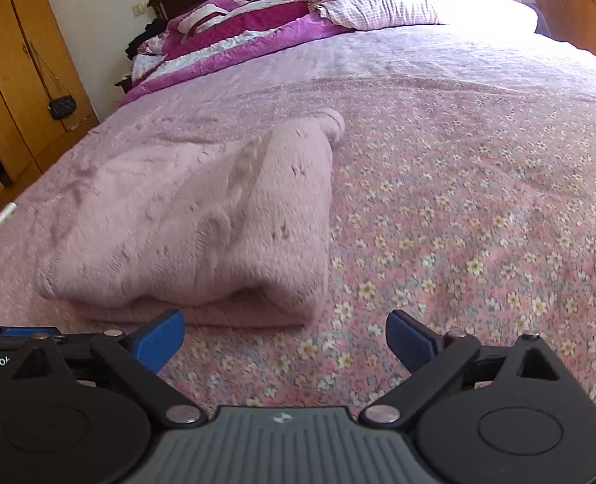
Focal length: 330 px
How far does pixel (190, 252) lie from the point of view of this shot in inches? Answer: 7.6
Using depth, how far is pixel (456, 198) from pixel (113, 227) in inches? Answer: 10.3
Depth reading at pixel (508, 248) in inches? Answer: 7.4
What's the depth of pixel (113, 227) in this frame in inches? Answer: 9.0
